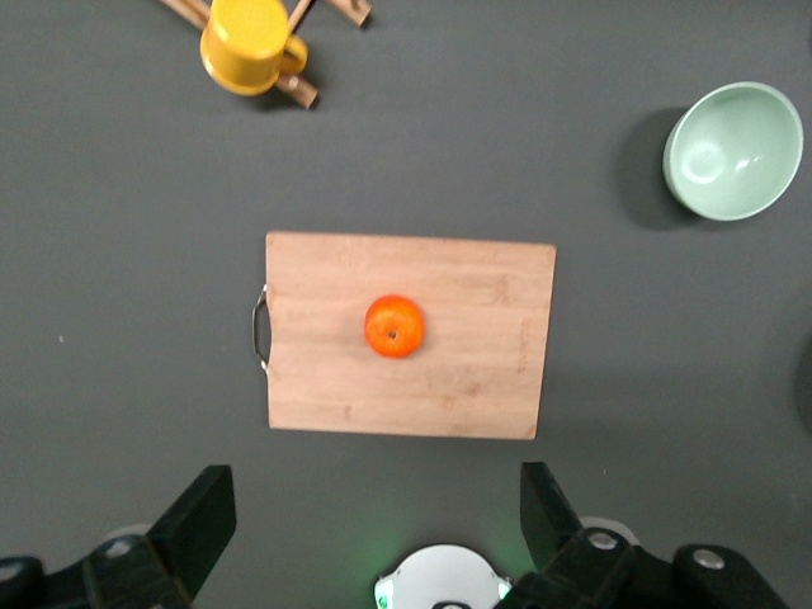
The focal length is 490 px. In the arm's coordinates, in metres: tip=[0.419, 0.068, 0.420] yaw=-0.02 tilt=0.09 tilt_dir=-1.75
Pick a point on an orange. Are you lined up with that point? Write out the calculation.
Orange: at (393, 322)
Where the gripper would land: (405, 304)
Error right in the picture ≈ -0.013 m
Error up in the picture ≈ -0.017 m
Picture right, in the arm's axes = (cos(yaw), sin(yaw)) = (cos(-0.02), sin(-0.02)) = (1.000, -0.020)
Picture up, in the arm's axes = (-sin(yaw), cos(yaw)) = (0.020, 1.000)
Move = error right × picture right + error up × picture up = -0.013 × (1.000, -0.020) + (-0.017) × (0.020, 1.000) = (-0.013, -0.017) m
New position = tip + move = (0.419, 0.068) + (-0.013, -0.017) = (0.406, 0.051) m
Length of the move = √((-0.013)² + (-0.017)²) = 0.021 m
Lined up (within 0.02 m)? 0.021 ≥ 0.02, so no
